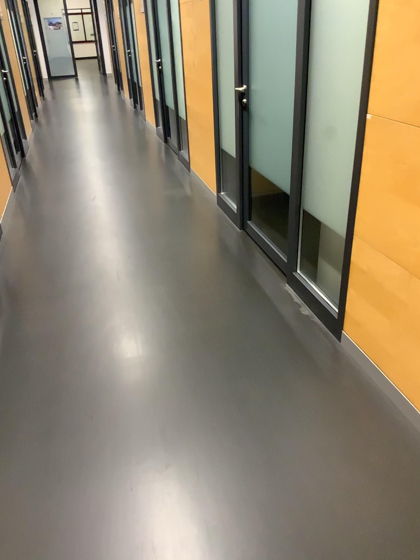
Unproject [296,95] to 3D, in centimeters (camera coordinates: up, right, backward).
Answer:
(92, 43, -232)

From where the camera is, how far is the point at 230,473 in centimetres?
167

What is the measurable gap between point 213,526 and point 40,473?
66 cm

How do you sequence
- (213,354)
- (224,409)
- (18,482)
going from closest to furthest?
(18,482) → (224,409) → (213,354)

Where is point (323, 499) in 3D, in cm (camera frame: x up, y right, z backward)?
(-73, 38, -156)

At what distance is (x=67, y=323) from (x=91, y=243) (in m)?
1.05

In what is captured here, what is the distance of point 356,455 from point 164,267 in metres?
1.76

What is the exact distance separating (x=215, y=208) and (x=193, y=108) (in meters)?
1.06

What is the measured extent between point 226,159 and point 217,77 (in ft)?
2.04

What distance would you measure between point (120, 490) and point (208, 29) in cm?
338

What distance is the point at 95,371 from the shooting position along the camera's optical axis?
2.19 meters

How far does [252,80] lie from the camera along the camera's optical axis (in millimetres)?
3031

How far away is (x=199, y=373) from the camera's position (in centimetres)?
215

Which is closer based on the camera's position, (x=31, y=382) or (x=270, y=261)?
(x=31, y=382)

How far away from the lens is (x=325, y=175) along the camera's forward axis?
2.21m

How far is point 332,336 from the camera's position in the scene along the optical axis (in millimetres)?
2331

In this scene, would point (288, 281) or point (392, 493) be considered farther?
point (288, 281)

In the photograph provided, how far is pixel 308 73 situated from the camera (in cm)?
223

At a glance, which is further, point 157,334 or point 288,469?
point 157,334

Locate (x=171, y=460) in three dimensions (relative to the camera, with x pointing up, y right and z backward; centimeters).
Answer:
(-66, -14, -173)

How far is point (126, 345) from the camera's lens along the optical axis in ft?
7.75

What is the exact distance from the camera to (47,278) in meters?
3.03

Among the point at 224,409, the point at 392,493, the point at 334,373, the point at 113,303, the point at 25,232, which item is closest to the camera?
the point at 392,493
